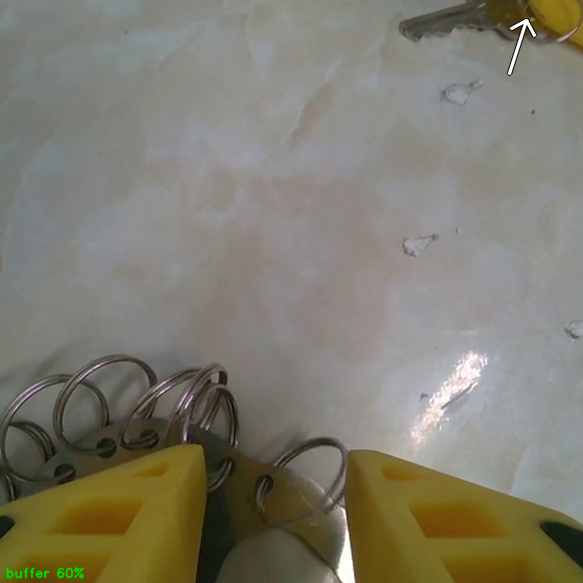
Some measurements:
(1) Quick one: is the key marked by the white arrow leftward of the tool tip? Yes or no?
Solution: No.
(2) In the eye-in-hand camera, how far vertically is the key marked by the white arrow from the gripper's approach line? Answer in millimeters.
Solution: 84 millimeters up.
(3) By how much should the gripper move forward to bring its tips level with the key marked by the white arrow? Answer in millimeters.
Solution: 109 millimeters.
